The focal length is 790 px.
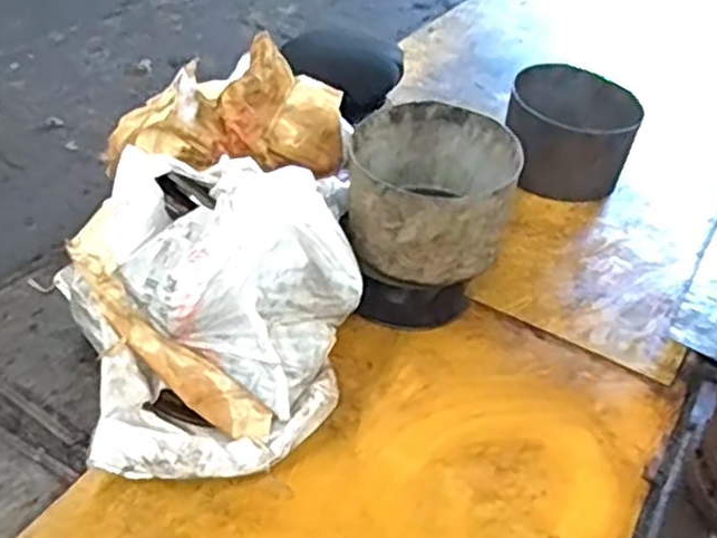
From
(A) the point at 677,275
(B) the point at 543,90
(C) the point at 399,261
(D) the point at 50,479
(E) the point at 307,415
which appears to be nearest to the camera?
(D) the point at 50,479

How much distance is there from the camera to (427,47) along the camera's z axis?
2.270 meters

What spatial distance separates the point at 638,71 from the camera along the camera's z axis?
90.97 inches

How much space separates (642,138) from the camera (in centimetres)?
199.8

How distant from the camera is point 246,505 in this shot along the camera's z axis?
109.6cm

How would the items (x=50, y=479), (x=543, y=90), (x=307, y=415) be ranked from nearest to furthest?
(x=50, y=479) → (x=307, y=415) → (x=543, y=90)

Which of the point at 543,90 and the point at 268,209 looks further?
the point at 543,90

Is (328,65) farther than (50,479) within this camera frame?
Yes

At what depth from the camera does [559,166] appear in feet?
5.701

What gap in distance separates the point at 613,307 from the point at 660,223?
31.6cm

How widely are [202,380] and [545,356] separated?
0.601 meters

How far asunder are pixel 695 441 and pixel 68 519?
0.901m

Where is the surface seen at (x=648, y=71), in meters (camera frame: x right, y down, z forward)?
(0.829, -0.564, 2.327)

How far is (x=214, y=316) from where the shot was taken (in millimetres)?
1157

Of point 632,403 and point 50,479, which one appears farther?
point 632,403

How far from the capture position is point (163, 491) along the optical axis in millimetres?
1090

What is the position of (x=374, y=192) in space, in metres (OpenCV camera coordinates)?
(0.024, -0.120, 1.255)

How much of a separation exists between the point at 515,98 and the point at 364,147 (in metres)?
0.504

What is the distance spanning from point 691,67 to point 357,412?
66.77 inches

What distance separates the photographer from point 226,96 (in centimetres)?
130.6

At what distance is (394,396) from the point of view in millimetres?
1280

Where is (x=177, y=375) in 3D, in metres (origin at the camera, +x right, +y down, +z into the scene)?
(-0.265, 0.156, 1.153)

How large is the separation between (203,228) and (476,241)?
17.30 inches
